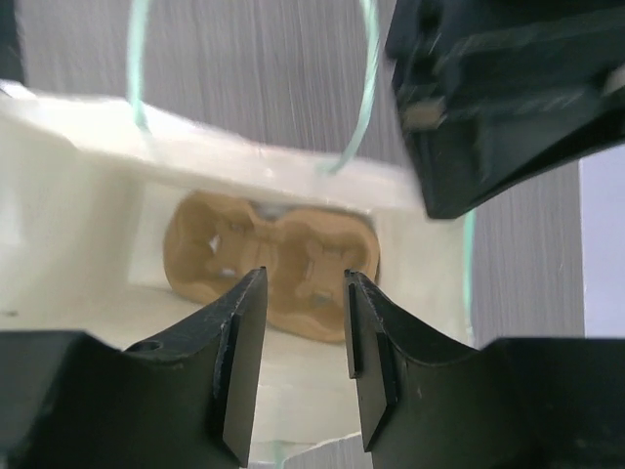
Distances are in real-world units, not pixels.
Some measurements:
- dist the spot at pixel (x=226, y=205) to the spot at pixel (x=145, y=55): 18.3 centimetres
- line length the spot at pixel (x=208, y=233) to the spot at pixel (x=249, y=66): 19.2 centimetres
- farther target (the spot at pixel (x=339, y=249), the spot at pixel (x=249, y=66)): the spot at pixel (x=249, y=66)
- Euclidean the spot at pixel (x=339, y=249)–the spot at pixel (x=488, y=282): 27.8 centimetres
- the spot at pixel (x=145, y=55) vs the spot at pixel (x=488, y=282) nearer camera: the spot at pixel (x=145, y=55)
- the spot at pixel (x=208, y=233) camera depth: 37.6 centimetres
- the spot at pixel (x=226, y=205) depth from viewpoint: 36.6 centimetres
